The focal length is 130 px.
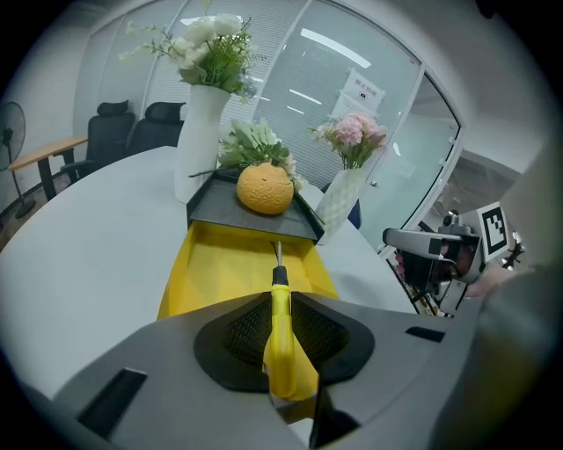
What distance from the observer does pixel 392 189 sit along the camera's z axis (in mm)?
1460

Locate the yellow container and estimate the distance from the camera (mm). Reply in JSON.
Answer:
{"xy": [220, 264], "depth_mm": 176}

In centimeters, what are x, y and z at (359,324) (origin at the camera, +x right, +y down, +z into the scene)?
(3.6, 4.5, 4.7)

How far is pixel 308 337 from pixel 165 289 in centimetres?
12.4

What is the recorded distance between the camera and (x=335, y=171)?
1.049 m

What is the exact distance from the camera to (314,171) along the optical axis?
3.463ft

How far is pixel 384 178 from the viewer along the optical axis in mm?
1556

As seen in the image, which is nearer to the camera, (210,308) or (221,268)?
(210,308)

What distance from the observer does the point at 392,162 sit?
1427mm

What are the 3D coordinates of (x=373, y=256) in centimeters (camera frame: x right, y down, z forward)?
(30.8, 10.0, 38.6)

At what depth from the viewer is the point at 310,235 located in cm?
21.2

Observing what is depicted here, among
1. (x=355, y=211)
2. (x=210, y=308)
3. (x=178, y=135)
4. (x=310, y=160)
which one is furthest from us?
(x=310, y=160)

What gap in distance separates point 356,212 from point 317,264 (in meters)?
0.892

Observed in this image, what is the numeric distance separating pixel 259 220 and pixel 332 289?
0.472ft

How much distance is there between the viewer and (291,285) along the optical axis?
19.3 centimetres

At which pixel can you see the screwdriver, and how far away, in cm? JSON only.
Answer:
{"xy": [280, 332], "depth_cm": 8.8}

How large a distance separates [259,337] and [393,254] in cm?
213.6

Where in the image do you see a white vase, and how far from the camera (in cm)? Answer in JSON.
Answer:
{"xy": [201, 140], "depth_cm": 19.6}

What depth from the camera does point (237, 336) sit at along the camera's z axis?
5.5 cm

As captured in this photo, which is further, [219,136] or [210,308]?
[219,136]
